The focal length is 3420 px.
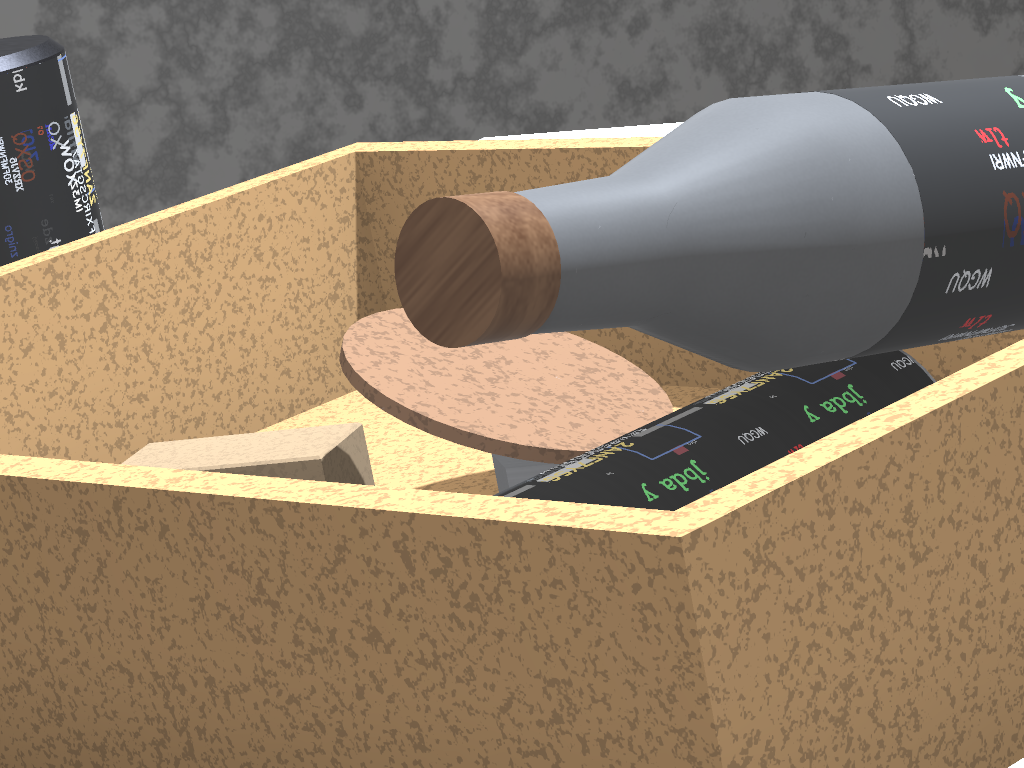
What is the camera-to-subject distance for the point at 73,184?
1096mm

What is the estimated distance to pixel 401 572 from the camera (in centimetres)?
65.5

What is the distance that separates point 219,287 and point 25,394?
3.08 inches

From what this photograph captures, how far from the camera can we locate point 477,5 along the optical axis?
3899mm

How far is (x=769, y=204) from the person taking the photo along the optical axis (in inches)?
28.09

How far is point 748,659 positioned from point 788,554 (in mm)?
21

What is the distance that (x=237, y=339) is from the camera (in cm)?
103.4

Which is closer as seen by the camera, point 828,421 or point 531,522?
point 531,522

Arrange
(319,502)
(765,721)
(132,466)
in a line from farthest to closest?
(132,466) > (319,502) > (765,721)

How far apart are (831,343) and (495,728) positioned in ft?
0.440

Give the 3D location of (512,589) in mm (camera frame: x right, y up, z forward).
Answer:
(0, -38, 634)

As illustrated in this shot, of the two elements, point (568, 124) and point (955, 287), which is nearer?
point (955, 287)

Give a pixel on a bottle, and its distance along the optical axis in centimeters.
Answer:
(753,233), 71.1 centimeters

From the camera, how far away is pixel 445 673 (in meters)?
0.655

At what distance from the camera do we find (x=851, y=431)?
2.115 feet

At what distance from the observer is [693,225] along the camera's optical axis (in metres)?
0.705

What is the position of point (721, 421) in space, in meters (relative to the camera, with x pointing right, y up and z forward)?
(0.046, -0.008, 0.750)

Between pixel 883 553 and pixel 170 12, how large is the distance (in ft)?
10.227
